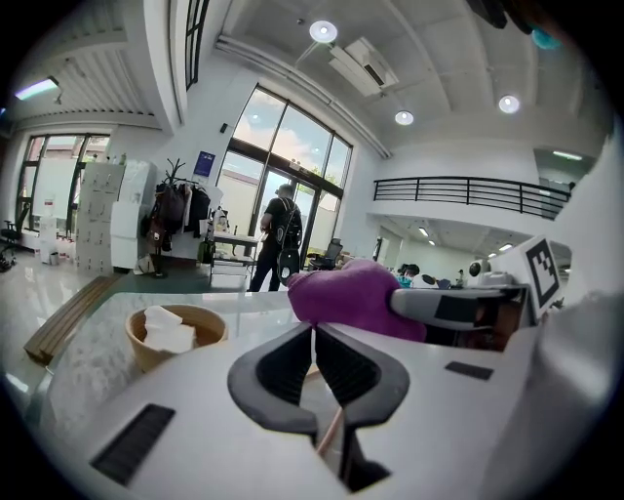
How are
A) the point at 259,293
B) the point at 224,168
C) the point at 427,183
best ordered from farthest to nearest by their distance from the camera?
the point at 427,183, the point at 224,168, the point at 259,293

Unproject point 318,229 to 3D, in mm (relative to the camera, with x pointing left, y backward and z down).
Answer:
(-230, -4391, -603)

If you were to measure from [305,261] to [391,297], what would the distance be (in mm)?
4118

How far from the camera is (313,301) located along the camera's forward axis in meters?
0.117

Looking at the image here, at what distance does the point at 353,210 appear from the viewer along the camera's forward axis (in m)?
4.651

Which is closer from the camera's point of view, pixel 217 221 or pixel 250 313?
pixel 250 313

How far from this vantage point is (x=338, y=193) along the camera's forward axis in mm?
4549

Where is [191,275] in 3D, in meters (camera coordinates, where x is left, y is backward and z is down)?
(1.970, -2.040, 0.428)

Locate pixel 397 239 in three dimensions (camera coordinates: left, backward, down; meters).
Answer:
(-4.232, -6.602, -0.505)

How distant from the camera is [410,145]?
153.94 inches

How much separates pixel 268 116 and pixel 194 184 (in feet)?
8.031

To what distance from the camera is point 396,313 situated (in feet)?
0.381

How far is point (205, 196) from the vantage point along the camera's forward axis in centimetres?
215.9

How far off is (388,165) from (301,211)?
12.550 feet

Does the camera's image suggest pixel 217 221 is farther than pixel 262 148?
No

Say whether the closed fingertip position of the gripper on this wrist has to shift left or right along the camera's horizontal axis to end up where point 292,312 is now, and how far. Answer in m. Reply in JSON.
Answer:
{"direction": "left", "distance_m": 0.078}

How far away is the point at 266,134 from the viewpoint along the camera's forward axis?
2.904 meters

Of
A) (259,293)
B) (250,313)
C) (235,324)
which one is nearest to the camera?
(235,324)

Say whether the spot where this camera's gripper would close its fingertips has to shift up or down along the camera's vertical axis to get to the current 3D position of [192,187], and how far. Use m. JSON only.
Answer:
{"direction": "up", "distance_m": 1.117}

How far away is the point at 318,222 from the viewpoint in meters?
4.345

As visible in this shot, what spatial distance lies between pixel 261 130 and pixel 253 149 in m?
0.584

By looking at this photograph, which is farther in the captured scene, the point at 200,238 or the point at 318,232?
the point at 318,232

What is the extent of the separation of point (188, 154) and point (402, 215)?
218.28 inches

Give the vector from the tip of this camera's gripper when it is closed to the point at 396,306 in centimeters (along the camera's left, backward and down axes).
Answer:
(-6.7, -0.4, -0.4)

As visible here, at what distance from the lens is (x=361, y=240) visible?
5103 mm

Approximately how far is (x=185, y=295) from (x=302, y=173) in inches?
154.71

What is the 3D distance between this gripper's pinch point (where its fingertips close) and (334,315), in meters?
0.012
